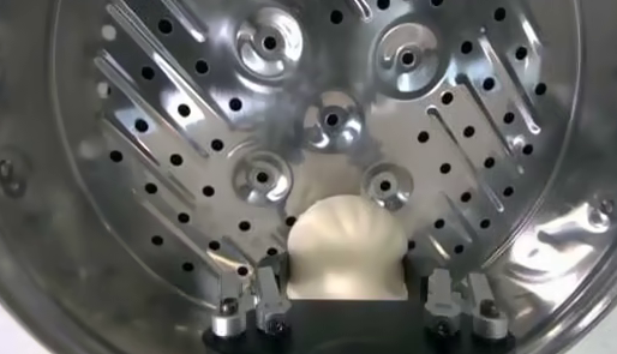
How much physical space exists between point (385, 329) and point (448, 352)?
23mm

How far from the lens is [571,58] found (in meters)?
0.207

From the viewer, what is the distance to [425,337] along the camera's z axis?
0.460 ft

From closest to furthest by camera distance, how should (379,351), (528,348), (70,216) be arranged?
(379,351)
(528,348)
(70,216)

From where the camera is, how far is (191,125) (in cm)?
21.3

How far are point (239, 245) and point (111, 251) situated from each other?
0.231ft

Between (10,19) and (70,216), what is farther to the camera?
(70,216)

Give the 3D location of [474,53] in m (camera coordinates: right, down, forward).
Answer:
(0.090, -0.066, 0.205)

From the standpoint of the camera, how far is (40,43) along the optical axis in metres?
0.184

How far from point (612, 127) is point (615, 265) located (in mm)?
72

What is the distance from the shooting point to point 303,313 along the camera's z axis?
6.08 inches

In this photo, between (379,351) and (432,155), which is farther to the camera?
(432,155)

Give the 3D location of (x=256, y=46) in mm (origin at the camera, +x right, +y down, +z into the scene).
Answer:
(-26, -66, 199)

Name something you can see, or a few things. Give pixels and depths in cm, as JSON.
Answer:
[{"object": "baozi", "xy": [346, 244], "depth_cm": 21.9}]

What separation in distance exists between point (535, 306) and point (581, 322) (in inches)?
0.81

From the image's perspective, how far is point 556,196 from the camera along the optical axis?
0.225 m

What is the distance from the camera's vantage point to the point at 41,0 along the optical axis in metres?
0.175

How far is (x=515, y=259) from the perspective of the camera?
0.763 ft
